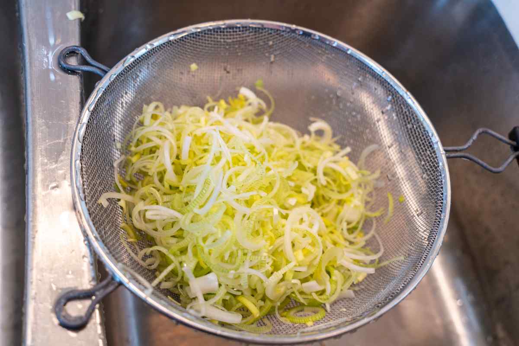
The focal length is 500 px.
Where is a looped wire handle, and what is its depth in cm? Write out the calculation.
Position in the image: (79, 296)
Edge pixels: (58, 320), (114, 280)
Size in pixels = √((114 - 58)² + (320 - 280)²) = 69 px
Actual size ≈ 3.7 cm
Distance = focal length × actual size / size in pixels = 500 × 3.7 / 69 = 26.8 cm
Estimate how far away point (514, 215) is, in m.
0.39
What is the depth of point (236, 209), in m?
0.32
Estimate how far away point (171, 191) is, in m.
0.34
